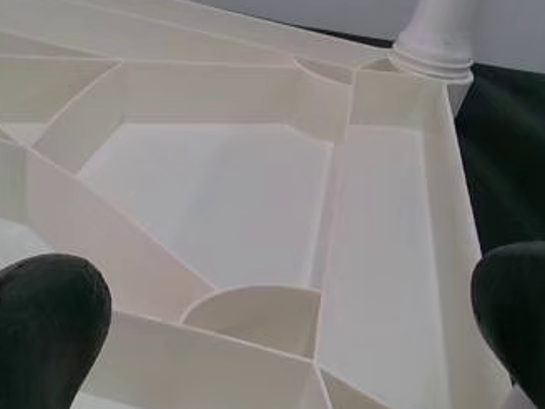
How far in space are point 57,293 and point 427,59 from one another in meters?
0.29

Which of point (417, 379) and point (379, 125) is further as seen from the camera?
point (379, 125)

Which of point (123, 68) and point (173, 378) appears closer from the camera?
point (173, 378)

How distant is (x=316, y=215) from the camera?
0.26 meters

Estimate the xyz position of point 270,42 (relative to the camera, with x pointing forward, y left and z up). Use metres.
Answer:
(0.342, 0.001, 0.082)

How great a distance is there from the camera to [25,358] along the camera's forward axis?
0.07 meters

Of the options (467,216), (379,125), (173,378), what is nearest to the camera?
(173,378)

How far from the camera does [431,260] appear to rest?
0.22 m

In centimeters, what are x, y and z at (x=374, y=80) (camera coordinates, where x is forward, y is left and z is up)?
(32.7, -4.9, 6.0)

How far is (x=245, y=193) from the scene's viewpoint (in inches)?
10.18

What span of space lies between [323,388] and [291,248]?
95mm

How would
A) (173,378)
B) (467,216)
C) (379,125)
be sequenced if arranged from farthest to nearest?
(379,125) → (467,216) → (173,378)

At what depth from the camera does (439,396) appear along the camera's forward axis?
6.54 inches

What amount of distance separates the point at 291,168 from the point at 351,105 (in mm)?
50

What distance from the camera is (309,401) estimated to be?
0.14 meters

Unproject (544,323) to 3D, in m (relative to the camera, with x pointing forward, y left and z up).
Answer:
(0.086, -0.034, -0.015)

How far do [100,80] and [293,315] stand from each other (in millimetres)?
155

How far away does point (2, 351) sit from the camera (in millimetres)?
69

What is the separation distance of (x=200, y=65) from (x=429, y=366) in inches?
7.20

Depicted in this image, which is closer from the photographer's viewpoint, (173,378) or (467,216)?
(173,378)

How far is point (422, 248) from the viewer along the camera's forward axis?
22.8 cm

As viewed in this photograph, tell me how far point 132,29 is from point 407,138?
0.15 metres

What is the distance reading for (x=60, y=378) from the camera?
0.08m
